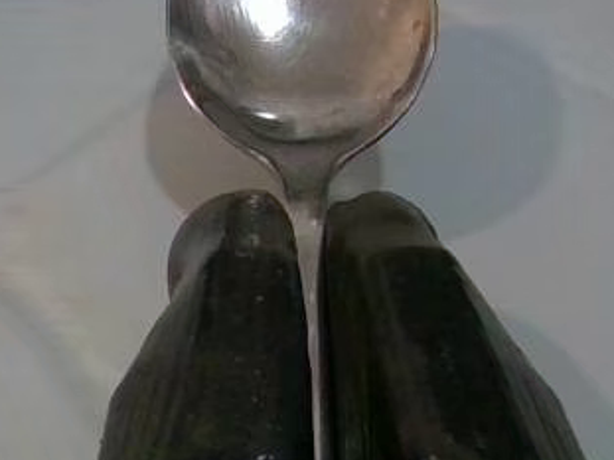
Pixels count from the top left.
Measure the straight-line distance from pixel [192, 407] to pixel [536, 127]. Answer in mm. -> 101 millimetres.
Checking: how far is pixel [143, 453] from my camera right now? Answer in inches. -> 2.4 inches.
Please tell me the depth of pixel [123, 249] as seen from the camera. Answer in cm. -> 11.7 centimetres.
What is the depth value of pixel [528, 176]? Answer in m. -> 0.135 metres.
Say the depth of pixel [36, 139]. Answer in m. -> 0.130 metres.
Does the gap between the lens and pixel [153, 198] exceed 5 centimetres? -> Yes.
